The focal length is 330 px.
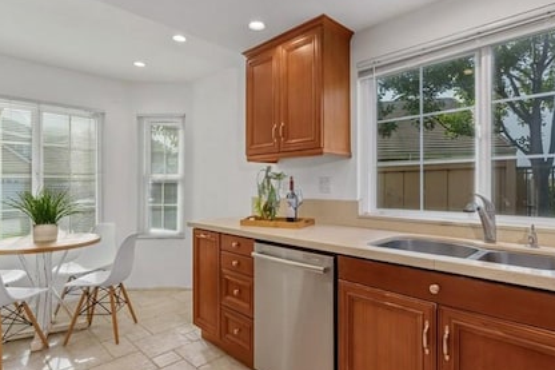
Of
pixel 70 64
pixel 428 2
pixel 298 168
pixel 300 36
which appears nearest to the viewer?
pixel 428 2

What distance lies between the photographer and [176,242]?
3992mm

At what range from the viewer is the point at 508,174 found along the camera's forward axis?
1803mm

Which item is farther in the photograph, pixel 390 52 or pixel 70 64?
pixel 70 64

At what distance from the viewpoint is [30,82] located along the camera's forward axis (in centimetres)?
343

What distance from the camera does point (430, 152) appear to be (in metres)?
2.14

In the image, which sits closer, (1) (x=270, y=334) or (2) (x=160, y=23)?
(1) (x=270, y=334)

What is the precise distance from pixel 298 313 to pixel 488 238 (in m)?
1.10

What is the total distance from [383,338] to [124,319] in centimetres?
254

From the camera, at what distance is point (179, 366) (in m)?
2.30

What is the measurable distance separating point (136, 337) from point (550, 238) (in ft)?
9.63

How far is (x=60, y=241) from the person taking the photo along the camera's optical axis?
2.76m

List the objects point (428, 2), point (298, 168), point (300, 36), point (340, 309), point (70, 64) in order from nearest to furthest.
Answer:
point (340, 309) → point (428, 2) → point (300, 36) → point (298, 168) → point (70, 64)

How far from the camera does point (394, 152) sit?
233cm

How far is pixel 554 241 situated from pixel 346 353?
1.17 m

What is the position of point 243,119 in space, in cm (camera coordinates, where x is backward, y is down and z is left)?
(-345, -69, 34)

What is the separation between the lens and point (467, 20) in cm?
185

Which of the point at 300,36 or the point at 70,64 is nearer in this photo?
the point at 300,36

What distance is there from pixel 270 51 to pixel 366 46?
740 mm

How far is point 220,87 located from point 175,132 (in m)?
0.89

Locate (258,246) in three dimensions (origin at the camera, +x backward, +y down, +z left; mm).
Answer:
(-2087, 388, 115)

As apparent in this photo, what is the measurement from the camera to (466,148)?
6.45 ft

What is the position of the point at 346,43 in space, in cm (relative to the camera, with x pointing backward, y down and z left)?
(-241, -106, -52)
